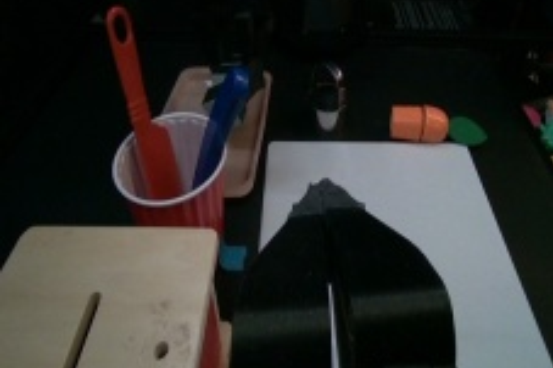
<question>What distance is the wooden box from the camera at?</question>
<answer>approx. 20.1 centimeters</answer>
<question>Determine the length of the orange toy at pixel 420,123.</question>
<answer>approx. 6.5 centimeters</answer>
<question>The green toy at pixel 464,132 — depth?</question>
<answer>approx. 44.0 centimeters</answer>
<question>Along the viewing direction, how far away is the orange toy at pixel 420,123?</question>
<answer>approx. 41.7 centimeters</answer>
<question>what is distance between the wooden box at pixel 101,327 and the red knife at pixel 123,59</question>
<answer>approx. 15.0 centimeters</answer>
